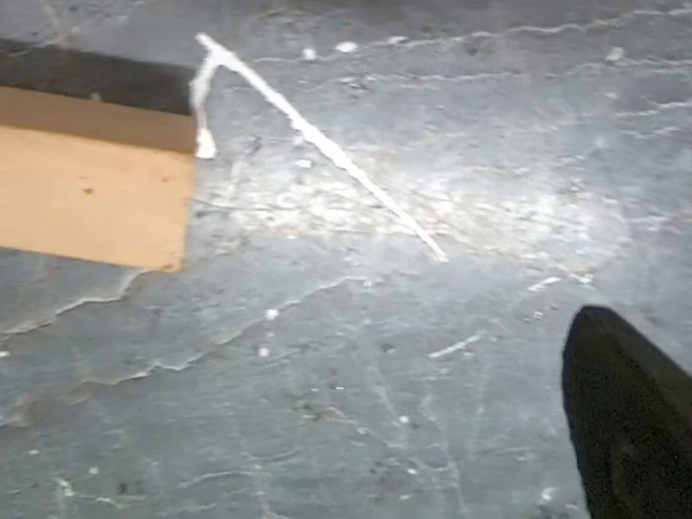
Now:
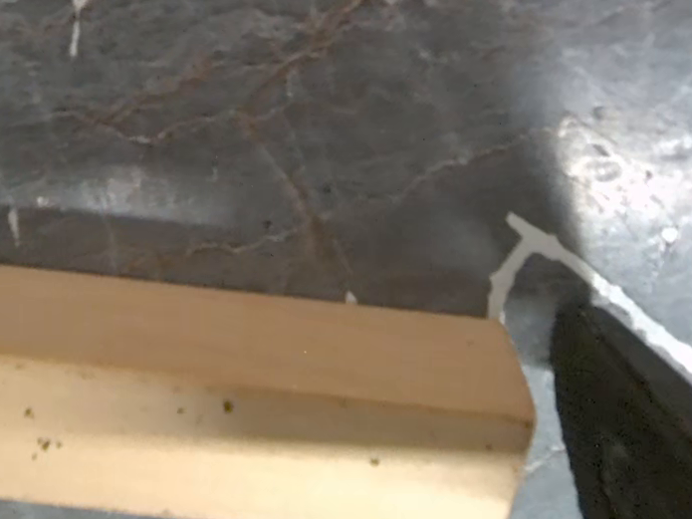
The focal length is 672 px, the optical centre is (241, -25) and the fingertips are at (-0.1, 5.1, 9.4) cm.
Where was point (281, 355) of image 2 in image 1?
[30, 117]
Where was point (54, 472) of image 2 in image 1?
out of view
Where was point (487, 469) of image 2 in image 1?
[166, 200]
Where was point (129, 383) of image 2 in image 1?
out of view
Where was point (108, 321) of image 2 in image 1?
out of view
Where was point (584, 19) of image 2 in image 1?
out of view
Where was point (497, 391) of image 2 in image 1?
[176, 146]
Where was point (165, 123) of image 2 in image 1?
out of view
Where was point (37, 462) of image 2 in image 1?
out of view
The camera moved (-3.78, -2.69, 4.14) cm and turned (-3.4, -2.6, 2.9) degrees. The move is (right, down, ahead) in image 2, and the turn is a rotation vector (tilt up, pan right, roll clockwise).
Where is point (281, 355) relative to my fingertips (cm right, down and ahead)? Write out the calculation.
Same point in image 1: (30, 117)
Lens distortion: small
Without the rotation = (30, 117) rotated by (3.4, 2.6, -2.9) degrees = (71, 84)
Parallax in y = 84 - 355 = -271 px
Pixels from centre = 84 - (-25) = 109 px
Depth = (focal length * move down - pixels from centre * move ahead) / parallax = (672 * (-2.69) - 109 * 4.14) / (-271) = (-1807.68 - 451.26) / (-271) = -2258.94 / (-271) = 8.3 cm
Right of the camera ≈ 0.5 cm
Down from the camera ≈ 4.4 cm
Offset = (right, down, depth) - fingertips = (0.5, 4.4, 8.3) - (-0.1, 5.1, 9.4) = (0.6, -0.7, -1.1) cm
Between the fingers? maybe
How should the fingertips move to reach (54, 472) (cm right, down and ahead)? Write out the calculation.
Same point in image 1: out of view, so can't triangulate
Depth by eye ≈ 8.8 cm
Right of the camera ≈ -2.5 cm
Down from the camera ≈ 6.1 cm
Offset = (right, down, depth) - fingertips = (-2.5, 6.1, 8.8) - (-0.1, 5.1, 9.4) = (-2.4, 1.0, -0.6) cm
Between the fingers? maybe
